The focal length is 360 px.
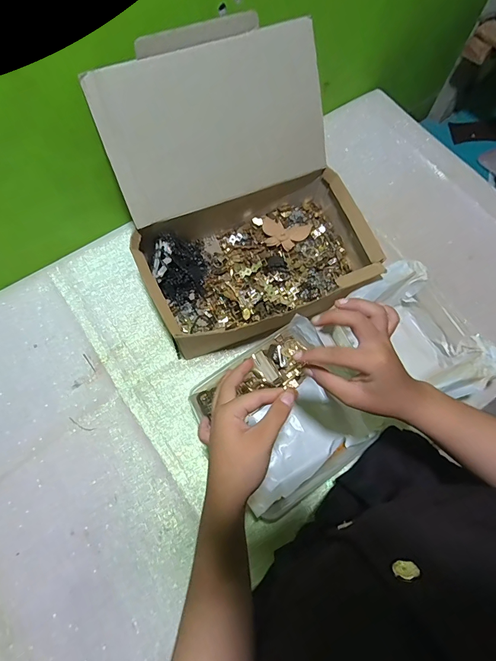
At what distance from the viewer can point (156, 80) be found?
1.527ft

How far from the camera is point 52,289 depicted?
1.975 feet

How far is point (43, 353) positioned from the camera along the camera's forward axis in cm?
56.7

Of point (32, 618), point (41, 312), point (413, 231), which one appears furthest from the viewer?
point (413, 231)

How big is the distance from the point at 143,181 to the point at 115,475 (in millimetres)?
419

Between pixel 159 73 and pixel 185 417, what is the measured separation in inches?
18.60

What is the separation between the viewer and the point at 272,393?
0.34 meters

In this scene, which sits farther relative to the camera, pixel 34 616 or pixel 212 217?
pixel 212 217

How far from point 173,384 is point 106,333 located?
0.14m

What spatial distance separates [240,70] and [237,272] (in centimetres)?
28.1

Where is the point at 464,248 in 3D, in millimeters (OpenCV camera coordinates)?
(389, -147, 662)

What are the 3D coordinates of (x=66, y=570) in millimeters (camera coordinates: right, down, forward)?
(-238, 315, 464)

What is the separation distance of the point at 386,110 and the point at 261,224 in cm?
38.2

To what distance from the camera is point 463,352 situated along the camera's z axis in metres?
0.53

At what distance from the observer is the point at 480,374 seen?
0.49 meters

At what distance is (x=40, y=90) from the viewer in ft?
1.37

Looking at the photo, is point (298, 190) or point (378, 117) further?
point (378, 117)

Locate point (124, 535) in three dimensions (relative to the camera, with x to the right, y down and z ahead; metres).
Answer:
(-0.168, 0.279, 0.484)

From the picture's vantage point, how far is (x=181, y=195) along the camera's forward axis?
21.20 inches

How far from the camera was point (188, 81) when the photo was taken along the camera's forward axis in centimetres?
48.3

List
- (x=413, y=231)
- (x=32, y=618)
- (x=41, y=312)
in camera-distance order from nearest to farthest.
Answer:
(x=32, y=618) → (x=41, y=312) → (x=413, y=231)

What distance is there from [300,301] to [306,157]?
22.3cm
